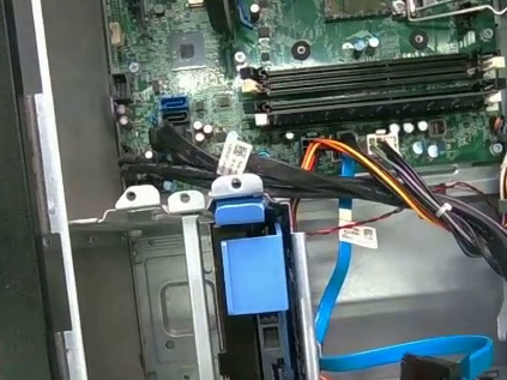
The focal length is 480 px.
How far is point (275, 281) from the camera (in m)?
0.165
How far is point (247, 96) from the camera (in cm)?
29.2
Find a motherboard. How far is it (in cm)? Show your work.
Position in the image: (276, 55)
Edge pixels: (110, 63), (502, 63)
Span in the image = 502 - 110 = 392 px
Physical span ≈ 24.1 cm
Distance from the camera = focal length × physical span / span in the image = 480 × 24.1 / 392 = 29.5 cm
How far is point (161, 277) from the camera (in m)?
0.316
